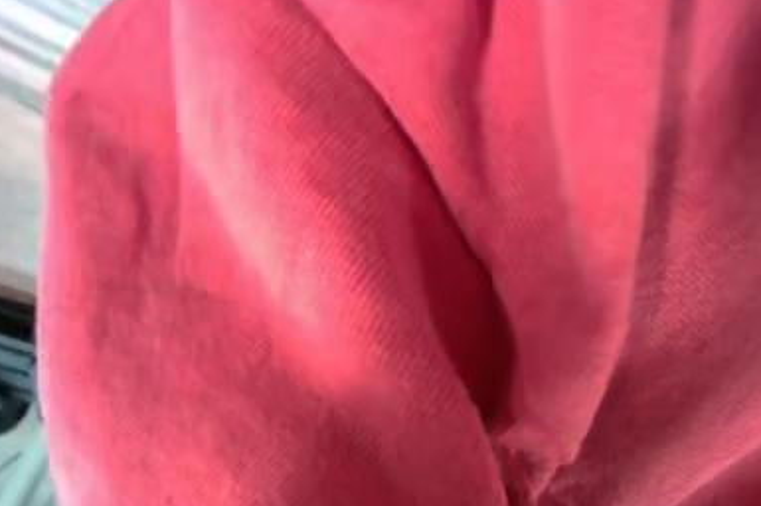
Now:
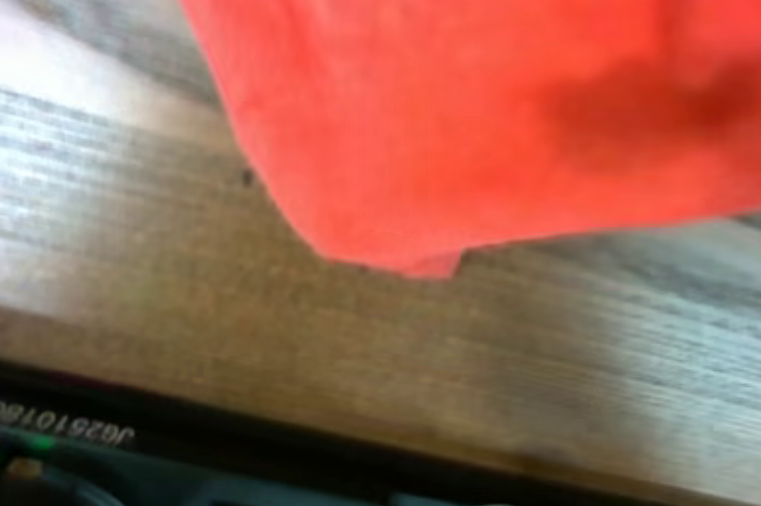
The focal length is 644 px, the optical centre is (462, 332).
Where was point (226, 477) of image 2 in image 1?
moved
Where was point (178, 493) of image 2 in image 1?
moved
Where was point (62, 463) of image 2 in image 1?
moved
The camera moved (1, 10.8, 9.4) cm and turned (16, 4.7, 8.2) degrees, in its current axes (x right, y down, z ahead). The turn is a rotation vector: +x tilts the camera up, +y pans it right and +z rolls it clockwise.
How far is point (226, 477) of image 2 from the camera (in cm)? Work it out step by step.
Match in image 1: it moved, so can't triangulate
Depth by eye ≈ 17.8 cm
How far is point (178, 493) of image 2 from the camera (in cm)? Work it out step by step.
Match in image 1: it moved, so can't triangulate
Depth by eye ≈ 17.7 cm
